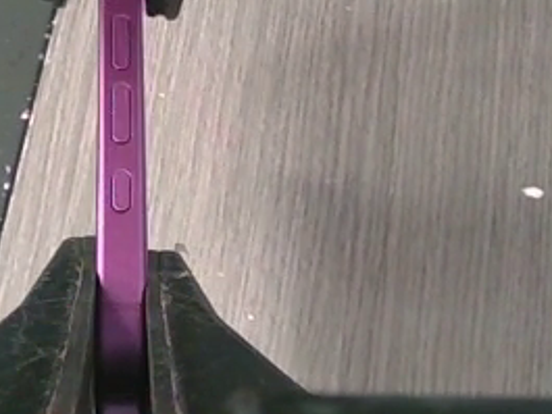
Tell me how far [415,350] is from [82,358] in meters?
0.18

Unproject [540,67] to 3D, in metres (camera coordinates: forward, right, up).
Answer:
(0.276, 0.083, 0.045)

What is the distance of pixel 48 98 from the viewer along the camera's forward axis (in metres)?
0.32

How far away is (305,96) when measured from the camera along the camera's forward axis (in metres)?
0.29

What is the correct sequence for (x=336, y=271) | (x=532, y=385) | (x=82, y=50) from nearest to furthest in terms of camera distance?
(x=532, y=385) < (x=336, y=271) < (x=82, y=50)

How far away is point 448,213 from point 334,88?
59 millimetres

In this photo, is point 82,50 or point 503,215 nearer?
point 503,215

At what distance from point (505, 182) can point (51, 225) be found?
0.532 ft

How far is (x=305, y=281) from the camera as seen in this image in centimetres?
27.6

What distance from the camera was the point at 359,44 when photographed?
295 mm

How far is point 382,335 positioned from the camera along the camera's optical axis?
10.44 inches

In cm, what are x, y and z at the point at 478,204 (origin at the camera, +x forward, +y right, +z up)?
(26.9, 6.2, 0.1)

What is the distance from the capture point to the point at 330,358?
0.876ft

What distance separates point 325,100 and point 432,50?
0.128ft

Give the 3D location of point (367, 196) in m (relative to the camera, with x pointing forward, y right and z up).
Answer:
(0.279, 0.029, 0.004)

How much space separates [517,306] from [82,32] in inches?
7.69

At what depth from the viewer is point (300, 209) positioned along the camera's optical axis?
0.28 m

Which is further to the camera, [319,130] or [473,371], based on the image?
[319,130]

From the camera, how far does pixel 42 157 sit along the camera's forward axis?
0.32m

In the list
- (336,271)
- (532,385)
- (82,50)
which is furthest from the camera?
(82,50)

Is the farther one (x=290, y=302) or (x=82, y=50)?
(x=82, y=50)

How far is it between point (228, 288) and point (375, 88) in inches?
3.36

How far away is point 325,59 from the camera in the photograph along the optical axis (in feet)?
0.97
